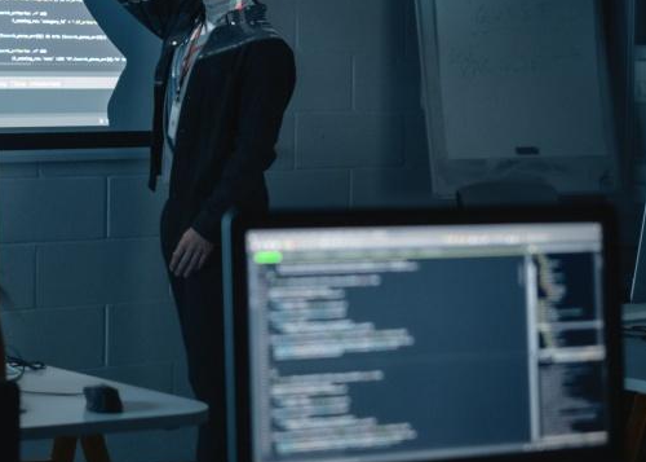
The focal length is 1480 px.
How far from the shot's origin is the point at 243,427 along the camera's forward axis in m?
1.59

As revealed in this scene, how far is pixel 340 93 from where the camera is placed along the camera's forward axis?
4.97 meters

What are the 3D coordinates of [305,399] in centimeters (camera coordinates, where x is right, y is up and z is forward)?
(-2, -18, 162)

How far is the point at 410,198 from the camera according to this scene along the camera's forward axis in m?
5.19

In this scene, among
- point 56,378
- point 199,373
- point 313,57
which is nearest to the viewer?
point 56,378

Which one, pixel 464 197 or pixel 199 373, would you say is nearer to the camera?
pixel 199 373

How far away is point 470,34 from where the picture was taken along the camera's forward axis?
498 centimetres

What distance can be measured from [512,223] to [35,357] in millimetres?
2850

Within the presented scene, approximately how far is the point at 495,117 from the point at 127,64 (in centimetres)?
135

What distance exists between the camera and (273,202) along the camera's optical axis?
4.87 meters

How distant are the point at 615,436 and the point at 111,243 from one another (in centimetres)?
285

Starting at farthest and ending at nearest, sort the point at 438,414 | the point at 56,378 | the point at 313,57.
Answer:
the point at 313,57
the point at 56,378
the point at 438,414

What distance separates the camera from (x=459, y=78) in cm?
497

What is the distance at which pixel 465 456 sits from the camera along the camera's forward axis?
1.70 meters

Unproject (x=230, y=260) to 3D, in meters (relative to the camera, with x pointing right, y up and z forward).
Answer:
(-0.10, -0.03, 1.58)

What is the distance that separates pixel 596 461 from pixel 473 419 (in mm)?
166

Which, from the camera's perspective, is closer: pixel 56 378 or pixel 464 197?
pixel 56 378

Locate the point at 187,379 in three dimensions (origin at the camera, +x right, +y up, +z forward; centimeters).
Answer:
(-43, -47, 470)

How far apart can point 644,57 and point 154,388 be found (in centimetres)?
212

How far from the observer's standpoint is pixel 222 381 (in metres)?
4.00

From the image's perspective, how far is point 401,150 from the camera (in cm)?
515

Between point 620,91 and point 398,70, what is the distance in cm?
85
